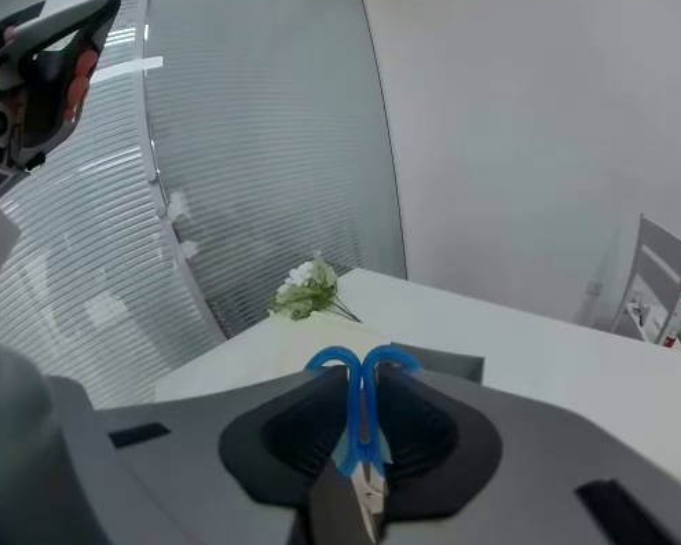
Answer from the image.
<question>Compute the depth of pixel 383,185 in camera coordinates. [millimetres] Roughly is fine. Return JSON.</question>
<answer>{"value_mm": 1090}</answer>
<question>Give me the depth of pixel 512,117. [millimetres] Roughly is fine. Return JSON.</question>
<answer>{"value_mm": 648}</answer>
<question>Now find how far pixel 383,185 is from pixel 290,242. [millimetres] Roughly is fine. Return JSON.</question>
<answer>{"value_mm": 631}</answer>
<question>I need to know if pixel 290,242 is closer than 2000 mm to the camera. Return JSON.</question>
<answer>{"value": true}</answer>
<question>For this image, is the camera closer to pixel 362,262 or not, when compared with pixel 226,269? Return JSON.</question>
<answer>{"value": false}</answer>
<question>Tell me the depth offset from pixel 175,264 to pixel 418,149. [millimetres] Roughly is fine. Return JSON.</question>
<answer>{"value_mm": 442}</answer>
